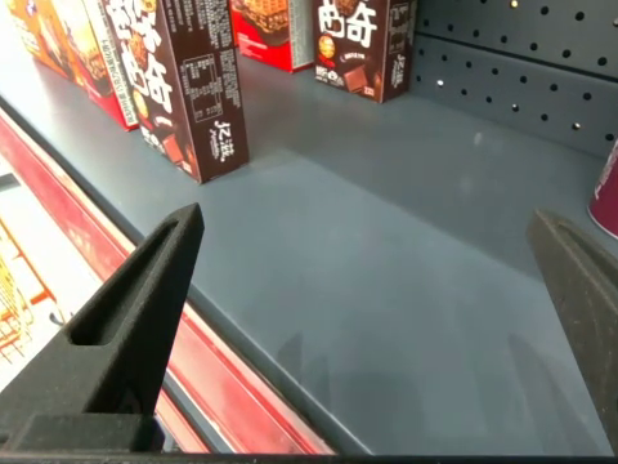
**Depth reading at the bare grey shelf at (377, 297)? Roughly is fine.**
Approximately 23 cm.

**farther from camera: the surface at (202, 151) or the surface at (480, 97)?**
It's the surface at (480, 97).

**Between the surface at (160, 290) and the surface at (299, 358), which is at greater depth?**
The surface at (299, 358) is further.

**distance from the surface at (57, 137) to the bare grey shelf at (377, 297)? Roughly is fine.**
~32 cm

**Tell me the distance between the camera and the surface at (57, 137). Roughly is fine.**
Roughly 38 cm from the viewpoint.

**What depth would a depth sensor at the camera report for the surface at (594, 94)? Roughly is fine.**
Roughly 31 cm from the viewpoint.

**From the surface at (299, 358), how far is the surface at (160, 290)? Roughly is fine.**
It's about 12 cm.

